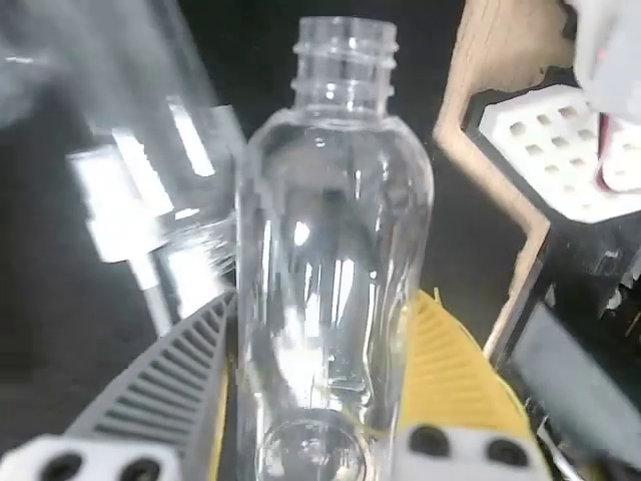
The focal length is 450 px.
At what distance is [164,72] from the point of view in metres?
0.170

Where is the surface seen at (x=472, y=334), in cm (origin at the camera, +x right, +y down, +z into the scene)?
(7.7, 4.7, 21.6)

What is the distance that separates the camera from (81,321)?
0.709ft

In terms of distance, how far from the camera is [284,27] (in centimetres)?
16.3

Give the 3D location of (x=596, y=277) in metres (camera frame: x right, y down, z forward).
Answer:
(0.128, 0.019, 0.204)

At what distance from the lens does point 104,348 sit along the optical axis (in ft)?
0.728

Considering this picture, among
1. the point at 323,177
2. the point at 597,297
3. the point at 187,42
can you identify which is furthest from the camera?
the point at 597,297

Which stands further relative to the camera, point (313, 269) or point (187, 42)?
point (187, 42)

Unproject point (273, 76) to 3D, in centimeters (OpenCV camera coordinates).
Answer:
(-1.3, -5.9, 17.0)

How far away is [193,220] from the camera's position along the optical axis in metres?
0.193

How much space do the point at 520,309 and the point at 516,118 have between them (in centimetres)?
9.5

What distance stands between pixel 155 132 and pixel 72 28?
45 millimetres

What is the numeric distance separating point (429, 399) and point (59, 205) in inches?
6.52

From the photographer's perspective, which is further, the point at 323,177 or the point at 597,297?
the point at 597,297

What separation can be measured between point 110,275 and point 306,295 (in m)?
0.124

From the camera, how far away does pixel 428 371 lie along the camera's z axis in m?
0.128

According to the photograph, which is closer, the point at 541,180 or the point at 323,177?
the point at 323,177

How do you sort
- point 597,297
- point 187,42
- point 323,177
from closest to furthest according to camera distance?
point 323,177
point 187,42
point 597,297

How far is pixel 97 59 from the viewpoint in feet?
0.556

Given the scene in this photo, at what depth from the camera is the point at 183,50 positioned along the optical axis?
16.7cm

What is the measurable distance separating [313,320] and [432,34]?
113mm

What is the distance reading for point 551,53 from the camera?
167 mm
